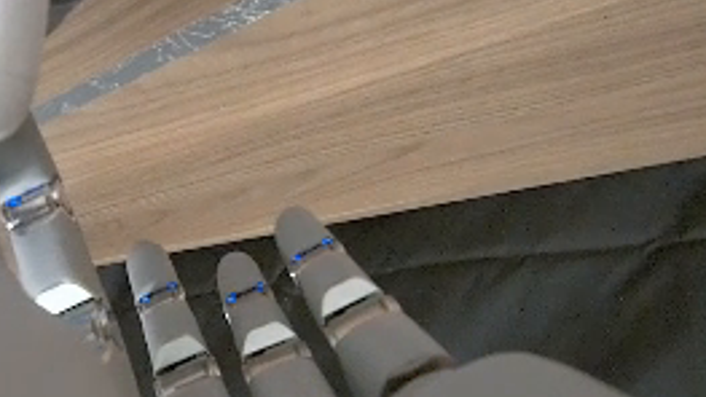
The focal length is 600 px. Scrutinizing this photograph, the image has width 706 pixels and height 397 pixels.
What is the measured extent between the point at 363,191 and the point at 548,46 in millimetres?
180

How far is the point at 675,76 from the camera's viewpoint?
0.438 meters

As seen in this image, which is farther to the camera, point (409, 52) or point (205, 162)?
point (205, 162)

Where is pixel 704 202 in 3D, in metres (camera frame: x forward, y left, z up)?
(0.507, -0.219, -0.010)

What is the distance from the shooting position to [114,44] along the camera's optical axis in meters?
0.386

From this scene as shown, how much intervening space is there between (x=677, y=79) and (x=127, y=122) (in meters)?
0.345

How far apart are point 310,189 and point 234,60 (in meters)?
0.161

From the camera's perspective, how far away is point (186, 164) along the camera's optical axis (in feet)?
1.681

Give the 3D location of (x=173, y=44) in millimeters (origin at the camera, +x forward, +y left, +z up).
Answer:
(390, 116, 92)

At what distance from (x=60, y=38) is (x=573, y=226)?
394mm

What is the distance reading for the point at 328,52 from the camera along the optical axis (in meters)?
0.405

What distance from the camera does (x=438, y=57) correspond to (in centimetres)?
41.4

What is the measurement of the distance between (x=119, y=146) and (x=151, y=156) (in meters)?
0.029

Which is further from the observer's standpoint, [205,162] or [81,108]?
[205,162]

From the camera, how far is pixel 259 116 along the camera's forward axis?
1.496 feet

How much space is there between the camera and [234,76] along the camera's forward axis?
0.417 m

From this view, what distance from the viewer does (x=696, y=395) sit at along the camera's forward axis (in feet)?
1.516

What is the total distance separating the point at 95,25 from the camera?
371 millimetres

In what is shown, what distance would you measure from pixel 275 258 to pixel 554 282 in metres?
0.242

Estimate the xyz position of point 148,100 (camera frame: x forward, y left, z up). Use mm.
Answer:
(435, 148, 69)
